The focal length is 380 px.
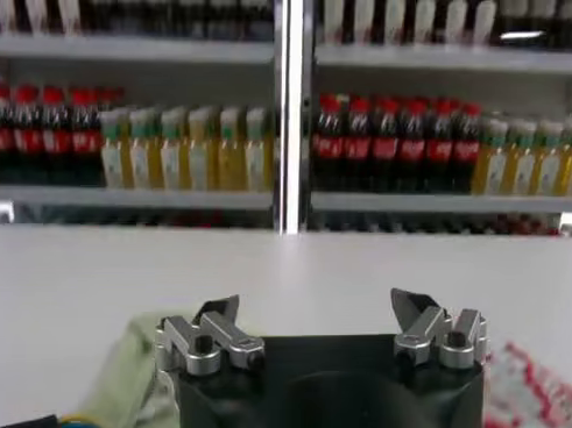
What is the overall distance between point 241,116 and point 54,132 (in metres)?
0.469

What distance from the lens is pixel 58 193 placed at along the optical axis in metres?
1.009

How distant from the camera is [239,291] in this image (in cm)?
36.7

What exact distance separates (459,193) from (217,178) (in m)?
0.653

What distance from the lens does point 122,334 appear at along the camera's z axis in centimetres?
29.8

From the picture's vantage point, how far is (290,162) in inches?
33.64

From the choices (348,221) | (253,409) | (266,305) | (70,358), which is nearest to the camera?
(253,409)

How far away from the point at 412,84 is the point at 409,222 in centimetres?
45.4

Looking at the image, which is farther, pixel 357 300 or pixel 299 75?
pixel 299 75

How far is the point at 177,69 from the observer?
123.5 centimetres

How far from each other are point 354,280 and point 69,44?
0.926m

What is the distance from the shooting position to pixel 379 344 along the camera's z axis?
16.9cm

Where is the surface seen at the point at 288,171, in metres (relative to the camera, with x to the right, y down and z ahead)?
(0.007, -0.096, 0.863)

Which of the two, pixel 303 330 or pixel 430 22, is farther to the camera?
pixel 430 22

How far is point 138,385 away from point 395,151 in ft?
2.857

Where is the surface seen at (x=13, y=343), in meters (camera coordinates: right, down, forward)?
(-0.201, 0.096, 0.291)

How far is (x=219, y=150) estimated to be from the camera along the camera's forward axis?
39.25 inches

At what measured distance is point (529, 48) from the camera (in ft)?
3.041

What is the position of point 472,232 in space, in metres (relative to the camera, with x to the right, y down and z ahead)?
(0.581, 0.056, 1.152)

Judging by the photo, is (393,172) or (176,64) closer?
(393,172)

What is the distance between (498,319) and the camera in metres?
0.320

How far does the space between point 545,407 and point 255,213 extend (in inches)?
40.74

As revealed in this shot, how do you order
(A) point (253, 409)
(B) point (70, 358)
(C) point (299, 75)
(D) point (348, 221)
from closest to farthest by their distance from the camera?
(A) point (253, 409)
(B) point (70, 358)
(C) point (299, 75)
(D) point (348, 221)
